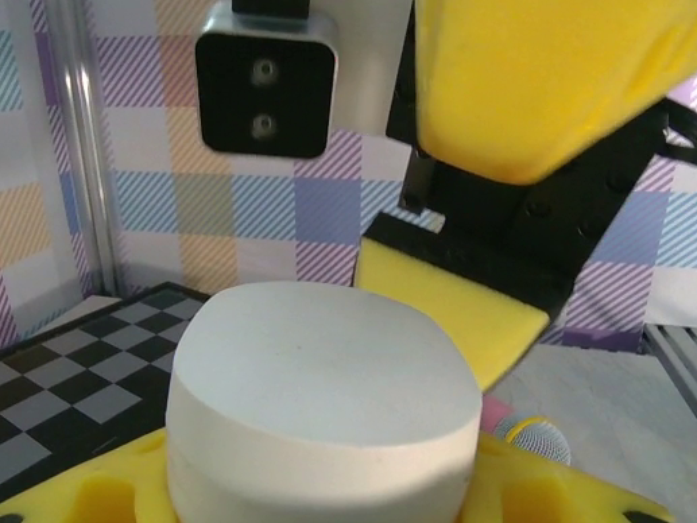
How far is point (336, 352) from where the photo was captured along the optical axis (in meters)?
0.069

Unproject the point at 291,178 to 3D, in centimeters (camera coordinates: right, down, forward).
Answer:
(-7.5, -10.9, 69.2)

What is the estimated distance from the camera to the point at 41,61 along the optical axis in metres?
0.637

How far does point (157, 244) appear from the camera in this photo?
76.2 cm

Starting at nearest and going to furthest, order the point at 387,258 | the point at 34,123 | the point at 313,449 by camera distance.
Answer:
the point at 313,449 < the point at 387,258 < the point at 34,123

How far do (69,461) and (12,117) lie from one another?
0.441m

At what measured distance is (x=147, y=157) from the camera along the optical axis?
71.7 centimetres

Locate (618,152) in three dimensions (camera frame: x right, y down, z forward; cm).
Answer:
(6.8, -2.8, 13.8)

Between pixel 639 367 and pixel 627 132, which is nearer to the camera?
pixel 627 132

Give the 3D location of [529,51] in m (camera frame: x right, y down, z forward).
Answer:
(0.022, -0.026, 0.066)

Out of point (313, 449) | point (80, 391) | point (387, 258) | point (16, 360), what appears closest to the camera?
point (313, 449)

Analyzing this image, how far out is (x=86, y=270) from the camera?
75.1 cm

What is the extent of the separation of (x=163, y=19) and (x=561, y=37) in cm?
69.6

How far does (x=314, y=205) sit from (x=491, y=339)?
0.572 m

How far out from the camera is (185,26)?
0.646 meters

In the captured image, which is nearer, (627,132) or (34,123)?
(627,132)

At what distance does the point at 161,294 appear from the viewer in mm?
624

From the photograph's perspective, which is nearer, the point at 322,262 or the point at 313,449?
the point at 313,449

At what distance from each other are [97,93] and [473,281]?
698mm

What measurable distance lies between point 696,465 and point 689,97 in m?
0.370

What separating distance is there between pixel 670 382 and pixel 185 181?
62.0 centimetres

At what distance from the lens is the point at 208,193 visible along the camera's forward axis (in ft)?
2.361

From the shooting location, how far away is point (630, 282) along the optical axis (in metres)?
0.653
